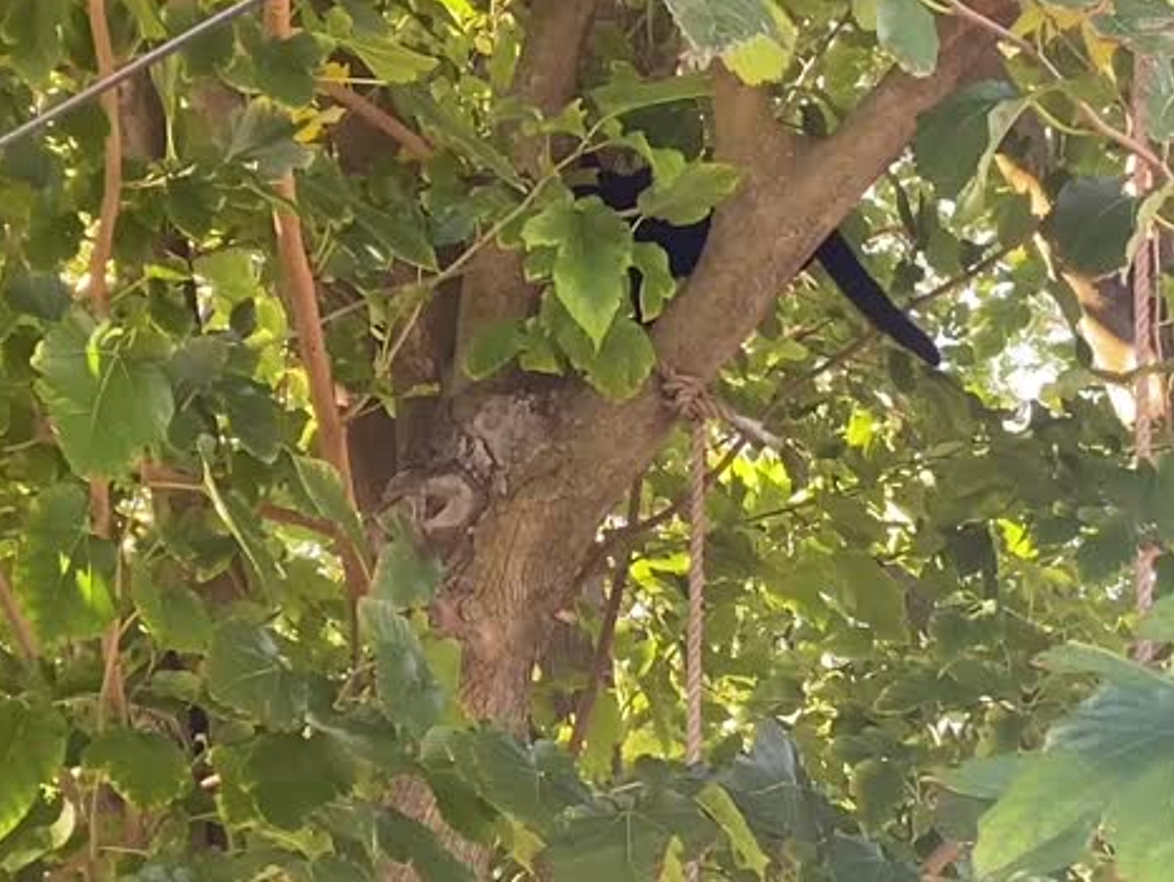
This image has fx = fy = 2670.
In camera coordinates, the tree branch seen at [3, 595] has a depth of 12 feet.
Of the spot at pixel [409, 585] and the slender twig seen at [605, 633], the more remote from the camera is the slender twig seen at [605, 633].
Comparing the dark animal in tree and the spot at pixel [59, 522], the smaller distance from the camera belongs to the spot at pixel [59, 522].
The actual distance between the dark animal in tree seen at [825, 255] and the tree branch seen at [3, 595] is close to 5 feet.
